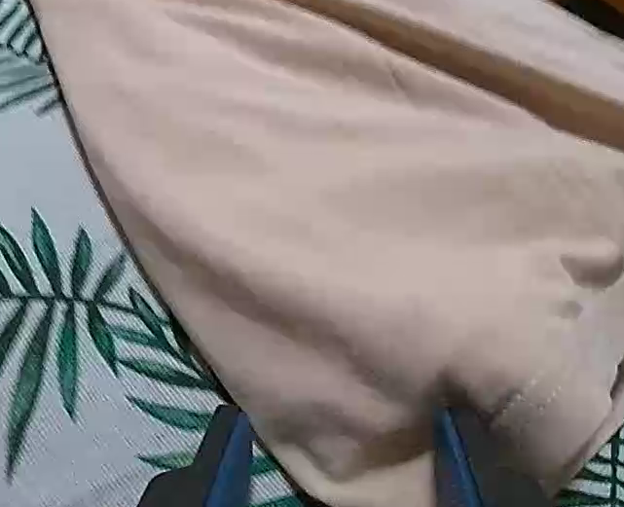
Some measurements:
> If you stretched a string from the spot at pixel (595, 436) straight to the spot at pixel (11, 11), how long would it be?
10.7 inches
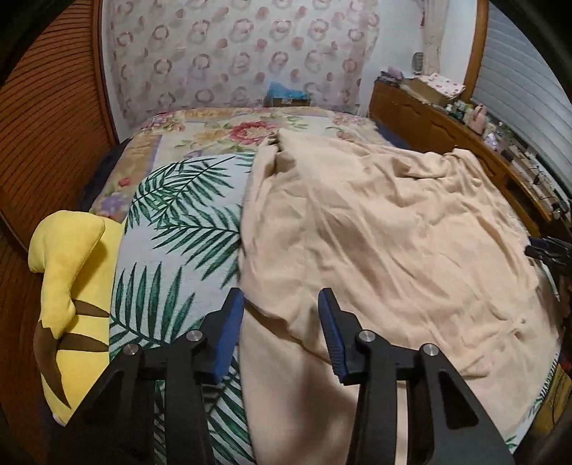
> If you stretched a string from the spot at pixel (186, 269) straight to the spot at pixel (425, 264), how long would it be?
7.3 inches
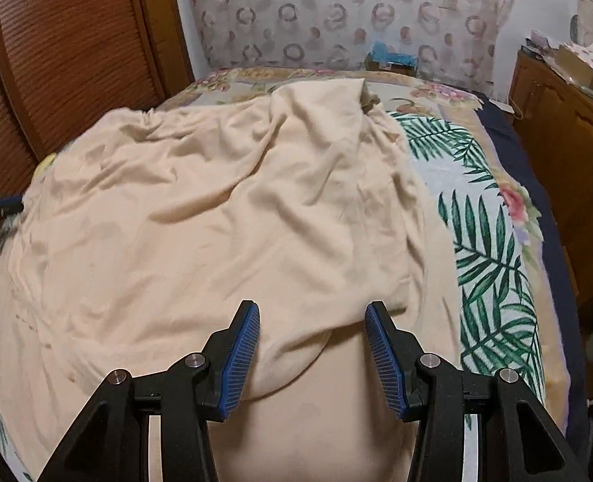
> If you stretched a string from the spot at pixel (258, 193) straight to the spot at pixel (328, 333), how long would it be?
3.3 inches
